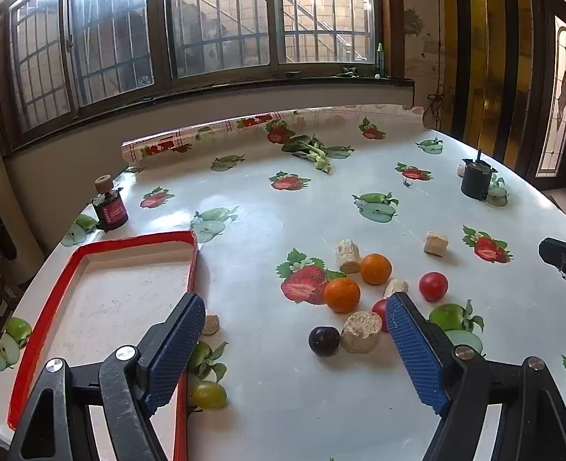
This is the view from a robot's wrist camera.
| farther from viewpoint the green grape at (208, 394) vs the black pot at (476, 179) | black pot |
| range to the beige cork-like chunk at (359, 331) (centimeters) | 22 |
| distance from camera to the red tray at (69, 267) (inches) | 12 |
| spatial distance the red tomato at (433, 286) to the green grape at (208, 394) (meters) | 0.24 |
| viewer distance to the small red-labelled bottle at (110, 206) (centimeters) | 42 |
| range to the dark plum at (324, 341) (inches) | 9 |
